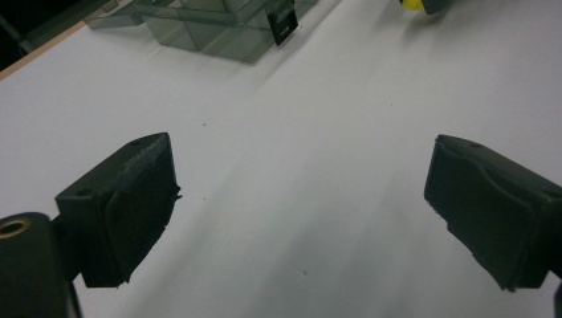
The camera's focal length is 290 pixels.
Input: How much further away from here is point x=419, y=102 than point x=373, y=272? Round it.
Output: ~5 cm
Input: So how far away from us is point x=162, y=151 in this picture? Round it.
Output: ~9 cm
Input: distance from camera to point x=325, y=40? Round it.
Output: ~22 cm
